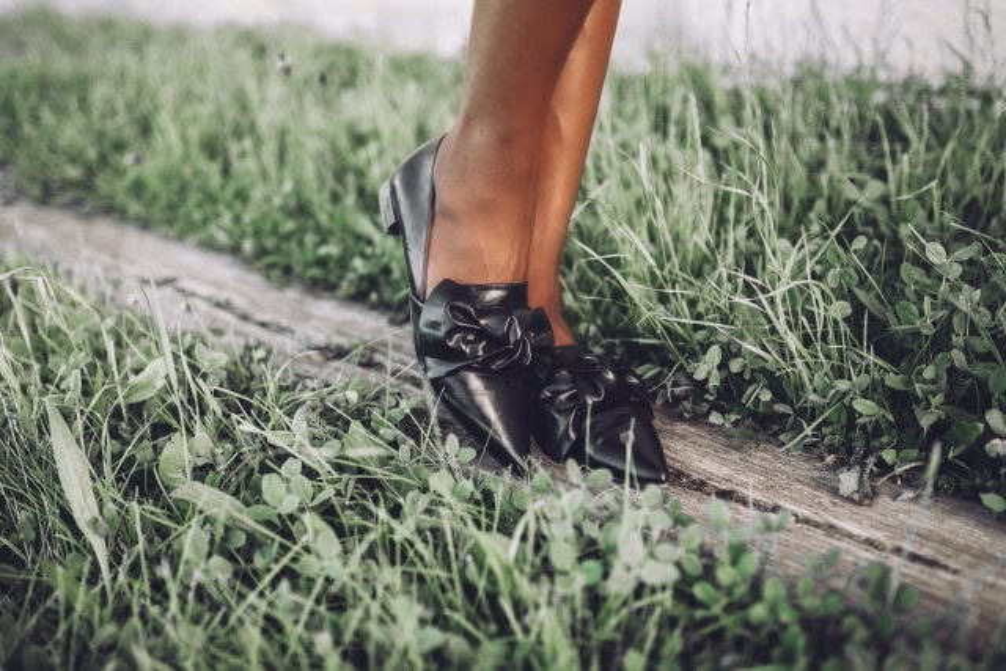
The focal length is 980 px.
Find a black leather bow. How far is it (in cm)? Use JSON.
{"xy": [478, 330], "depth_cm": 67.9}
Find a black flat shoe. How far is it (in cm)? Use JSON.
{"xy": [466, 326], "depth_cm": 67.6}
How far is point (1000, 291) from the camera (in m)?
0.687
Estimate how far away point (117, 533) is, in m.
0.610
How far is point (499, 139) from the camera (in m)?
0.672
